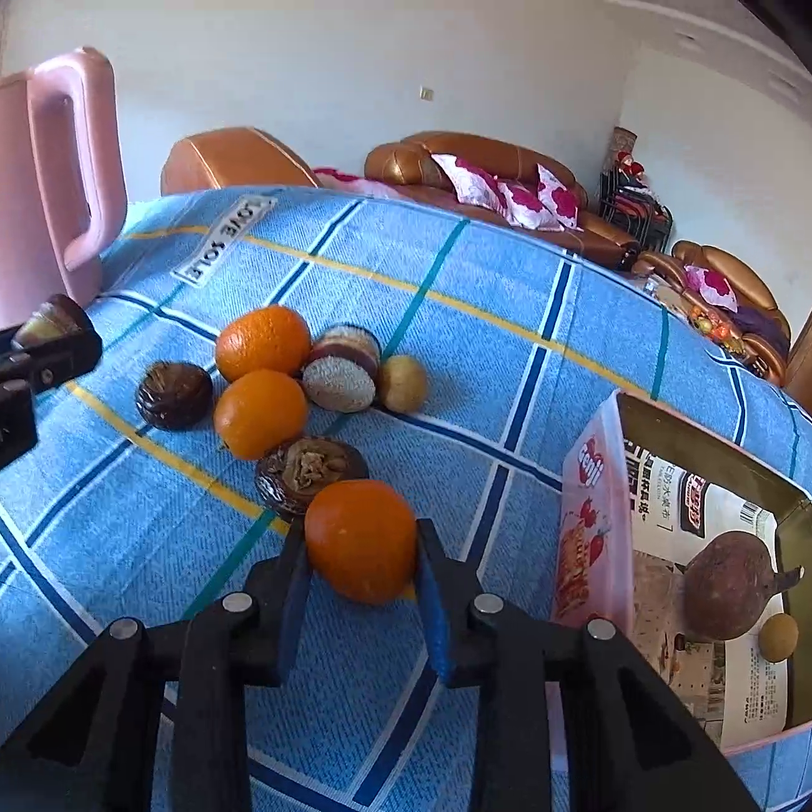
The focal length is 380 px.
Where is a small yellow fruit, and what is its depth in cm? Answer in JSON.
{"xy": [403, 383], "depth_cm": 17.1}
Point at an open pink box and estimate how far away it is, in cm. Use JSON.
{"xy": [598, 525], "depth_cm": 11.3}
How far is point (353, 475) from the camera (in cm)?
13.7
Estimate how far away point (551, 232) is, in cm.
189.2
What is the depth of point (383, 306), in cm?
21.6
